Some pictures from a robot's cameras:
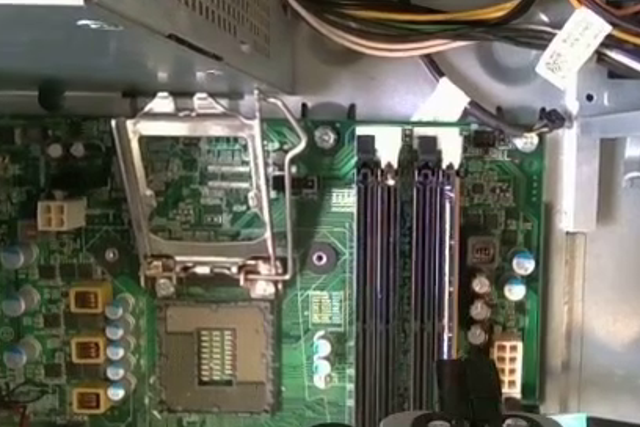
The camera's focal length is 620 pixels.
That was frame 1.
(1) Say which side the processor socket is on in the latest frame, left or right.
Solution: left
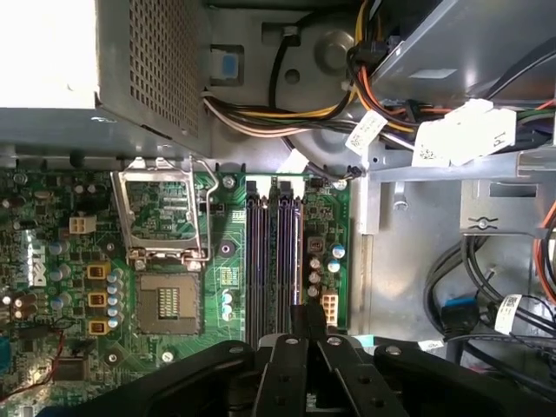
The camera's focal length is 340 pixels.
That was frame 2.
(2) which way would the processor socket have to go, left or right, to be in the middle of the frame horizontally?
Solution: right
